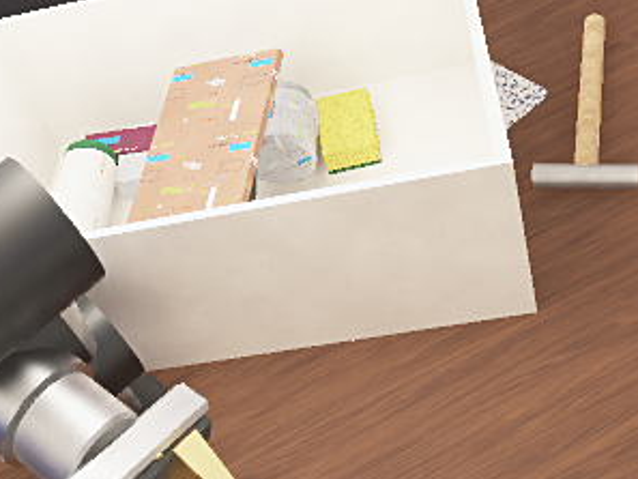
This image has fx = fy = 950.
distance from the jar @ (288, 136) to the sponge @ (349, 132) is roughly 8.0 cm
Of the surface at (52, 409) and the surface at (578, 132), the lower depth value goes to the surface at (52, 409).
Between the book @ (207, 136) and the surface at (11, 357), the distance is 41.6 cm.
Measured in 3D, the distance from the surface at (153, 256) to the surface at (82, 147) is 33.5 cm.
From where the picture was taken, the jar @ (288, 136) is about 110.3 cm away.
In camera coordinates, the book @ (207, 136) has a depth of 99.6 cm.
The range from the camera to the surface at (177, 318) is 97.2 cm.
